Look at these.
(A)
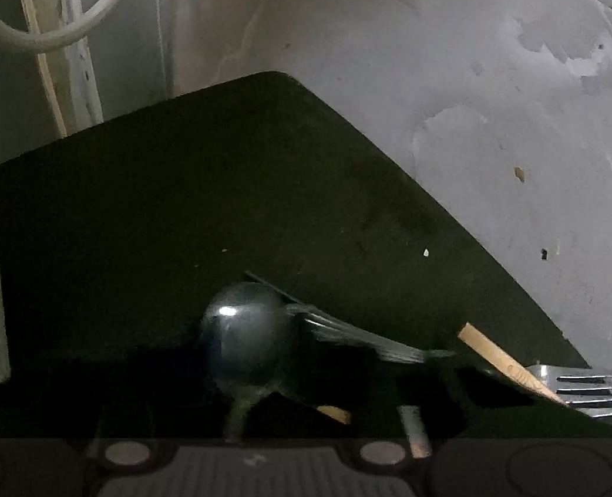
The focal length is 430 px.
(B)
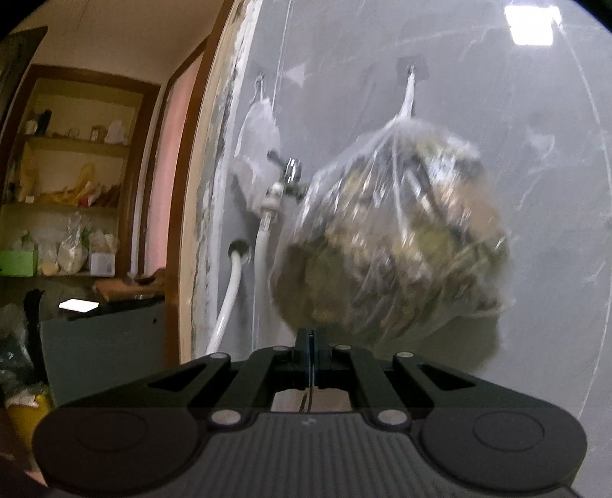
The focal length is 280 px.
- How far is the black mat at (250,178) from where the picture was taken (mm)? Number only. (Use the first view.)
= 223
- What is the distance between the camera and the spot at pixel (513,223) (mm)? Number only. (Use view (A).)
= 199
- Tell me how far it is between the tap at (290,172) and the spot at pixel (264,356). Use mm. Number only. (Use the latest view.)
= 383
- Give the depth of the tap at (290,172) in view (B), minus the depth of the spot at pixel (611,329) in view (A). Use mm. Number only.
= 260
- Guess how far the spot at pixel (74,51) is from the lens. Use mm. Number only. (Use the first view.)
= 403
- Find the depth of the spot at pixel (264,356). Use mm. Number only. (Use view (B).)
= 89
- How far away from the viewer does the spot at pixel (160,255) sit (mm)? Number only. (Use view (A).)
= 188
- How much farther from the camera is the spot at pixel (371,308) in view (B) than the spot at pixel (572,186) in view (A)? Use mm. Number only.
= 90
